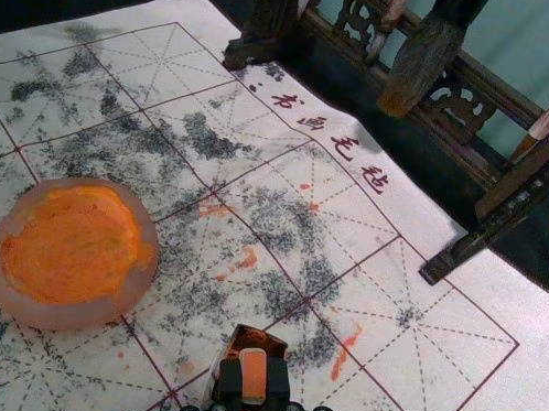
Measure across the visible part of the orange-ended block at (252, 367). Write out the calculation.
True size ≈ 1.9 cm
Edges: (252, 348), (252, 403)
Apparent size = 403 - 348 = 55 px
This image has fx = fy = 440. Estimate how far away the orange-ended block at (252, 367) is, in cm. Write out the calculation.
Distance from the camera = focal length · true size / apparent size = 440 · 1.9 / 55 = 15.2 cm
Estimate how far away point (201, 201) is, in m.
0.30
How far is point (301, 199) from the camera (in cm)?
30.8
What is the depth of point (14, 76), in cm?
34.1
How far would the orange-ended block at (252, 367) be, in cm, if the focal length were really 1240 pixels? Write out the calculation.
Distance from the camera = focal length · true size / apparent size = 1240 · 1.9 / 55 = 42.8 cm
